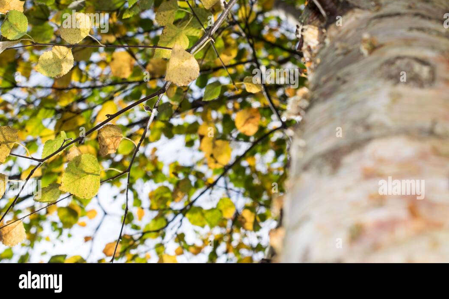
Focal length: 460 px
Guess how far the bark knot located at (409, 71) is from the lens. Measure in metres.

Its depth is about 0.497 metres.

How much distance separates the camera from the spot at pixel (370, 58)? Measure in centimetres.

I'd say 52.8 centimetres.

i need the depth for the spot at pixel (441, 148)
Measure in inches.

The camera is 17.4 inches from the spot at pixel (441, 148).

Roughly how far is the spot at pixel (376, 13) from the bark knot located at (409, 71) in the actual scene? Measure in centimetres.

Close to 11.8 centimetres.

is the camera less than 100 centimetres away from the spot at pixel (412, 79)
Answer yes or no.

yes

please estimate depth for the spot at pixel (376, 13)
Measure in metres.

It's roughly 0.584 metres from the lens.

